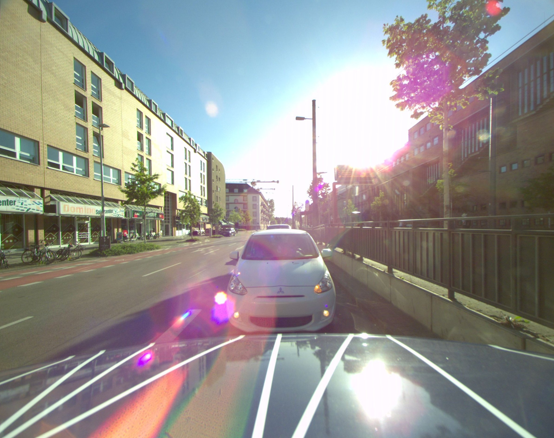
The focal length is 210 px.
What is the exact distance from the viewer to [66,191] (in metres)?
17.5

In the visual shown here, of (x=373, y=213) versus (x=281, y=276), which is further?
(x=373, y=213)

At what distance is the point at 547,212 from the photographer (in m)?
18.8

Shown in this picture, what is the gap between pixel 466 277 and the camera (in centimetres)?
222

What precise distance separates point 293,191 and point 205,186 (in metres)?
20.7

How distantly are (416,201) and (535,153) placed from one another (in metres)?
21.0

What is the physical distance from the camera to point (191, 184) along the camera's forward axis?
41.8 metres

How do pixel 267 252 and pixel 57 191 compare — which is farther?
pixel 57 191

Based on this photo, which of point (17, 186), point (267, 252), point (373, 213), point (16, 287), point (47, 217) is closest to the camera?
point (267, 252)

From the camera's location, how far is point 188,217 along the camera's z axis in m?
27.3

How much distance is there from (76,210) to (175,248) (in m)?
8.27

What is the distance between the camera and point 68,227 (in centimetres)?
1851

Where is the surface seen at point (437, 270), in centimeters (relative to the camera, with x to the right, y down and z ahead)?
(203, 65, 262)

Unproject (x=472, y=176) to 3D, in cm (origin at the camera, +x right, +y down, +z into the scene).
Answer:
(2751, -588, 2972)

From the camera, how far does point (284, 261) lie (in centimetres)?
457

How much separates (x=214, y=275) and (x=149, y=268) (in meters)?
4.03

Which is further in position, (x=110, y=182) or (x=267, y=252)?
(x=110, y=182)

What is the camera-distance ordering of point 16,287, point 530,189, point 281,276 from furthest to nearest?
point 530,189 > point 16,287 > point 281,276

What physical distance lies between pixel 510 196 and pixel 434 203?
18.0 meters

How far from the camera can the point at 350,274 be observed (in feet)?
18.4

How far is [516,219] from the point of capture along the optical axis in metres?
23.9

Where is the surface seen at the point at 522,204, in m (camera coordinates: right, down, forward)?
(27.54, -1.59, 23.43)

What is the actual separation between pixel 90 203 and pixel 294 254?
2354 cm
